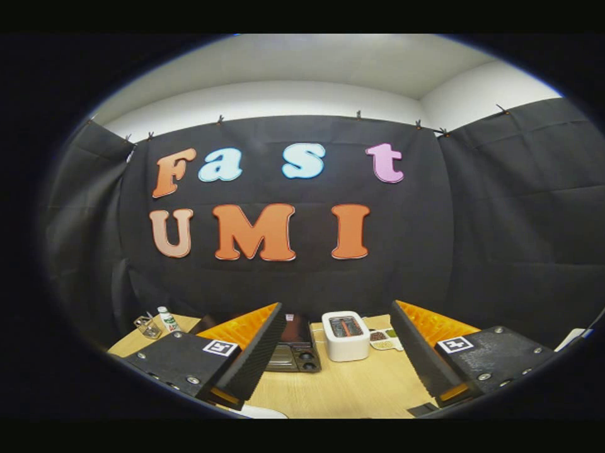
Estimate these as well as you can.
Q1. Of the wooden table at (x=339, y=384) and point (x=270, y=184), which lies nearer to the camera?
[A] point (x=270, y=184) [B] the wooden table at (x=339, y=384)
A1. B

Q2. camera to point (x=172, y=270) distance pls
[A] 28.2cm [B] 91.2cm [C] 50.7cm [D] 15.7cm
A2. B

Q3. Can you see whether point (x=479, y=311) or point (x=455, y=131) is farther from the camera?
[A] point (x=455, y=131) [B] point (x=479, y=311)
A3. A

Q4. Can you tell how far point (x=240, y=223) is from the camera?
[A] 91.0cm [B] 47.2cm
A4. A

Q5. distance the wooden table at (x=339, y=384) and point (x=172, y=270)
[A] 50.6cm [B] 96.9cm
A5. B

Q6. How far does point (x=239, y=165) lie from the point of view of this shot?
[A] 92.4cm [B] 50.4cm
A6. A

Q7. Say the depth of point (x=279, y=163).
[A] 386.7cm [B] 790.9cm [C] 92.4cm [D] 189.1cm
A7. C

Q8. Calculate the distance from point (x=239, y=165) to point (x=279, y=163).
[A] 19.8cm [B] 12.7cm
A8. A

